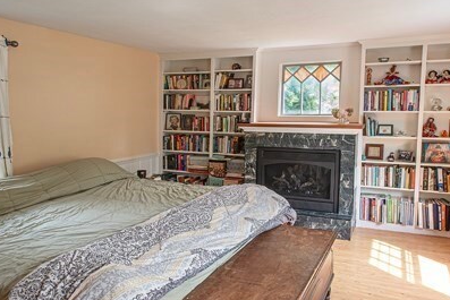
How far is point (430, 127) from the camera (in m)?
4.699
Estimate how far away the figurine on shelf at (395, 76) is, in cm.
474.6
